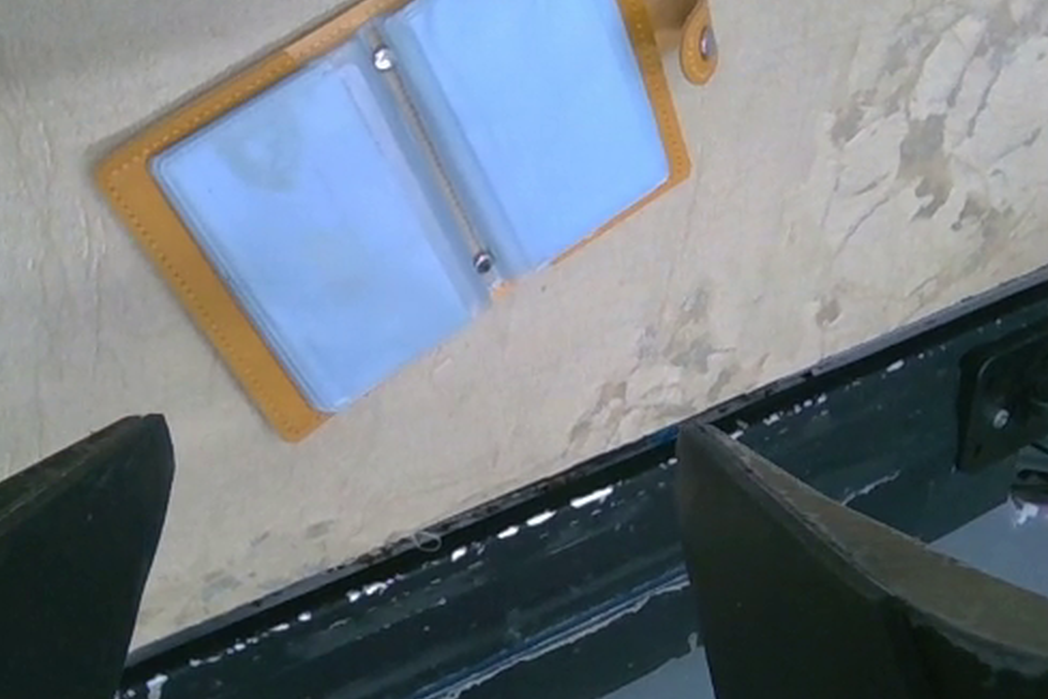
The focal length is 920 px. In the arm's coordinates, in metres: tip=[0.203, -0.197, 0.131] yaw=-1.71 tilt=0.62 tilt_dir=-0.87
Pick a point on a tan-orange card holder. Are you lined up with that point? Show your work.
Tan-orange card holder: pixel (665, 9)
Where the gripper would land if lowered vertically: (251, 227)
Gap right in the image ≈ 0.134 m
Gap up in the image ≈ 0.050 m
Image right, in the arm's axes = (cos(yaw), sin(yaw)) = (cos(-1.71), sin(-1.71)) = (-0.139, -0.990)
Image up, in the arm's axes = (-sin(yaw), cos(yaw)) = (0.990, -0.139)
Move = gap right · image right + gap up · image up = 0.134 · (-0.139, -0.990) + 0.050 · (0.990, -0.139) = (0.031, -0.140) m
Target = tip + move = (0.203, -0.197) + (0.031, -0.140) = (0.234, -0.337) m
Length of the move = √(0.031² + (-0.140)²) = 0.143 m
Lined up (within 0.02 m)? 0.143 ≥ 0.02, so no
